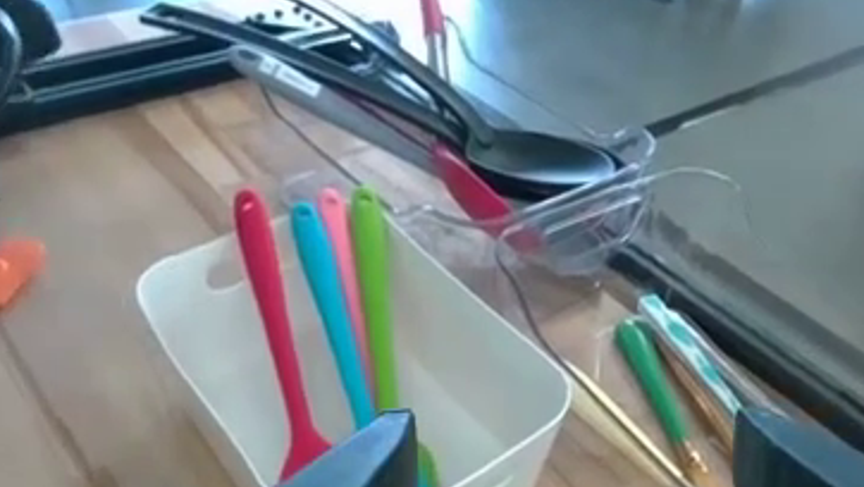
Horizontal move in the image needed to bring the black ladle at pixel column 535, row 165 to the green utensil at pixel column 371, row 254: left.
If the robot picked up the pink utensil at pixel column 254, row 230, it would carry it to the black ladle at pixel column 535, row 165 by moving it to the right in the frame.
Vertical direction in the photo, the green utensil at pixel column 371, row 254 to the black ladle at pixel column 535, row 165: up.
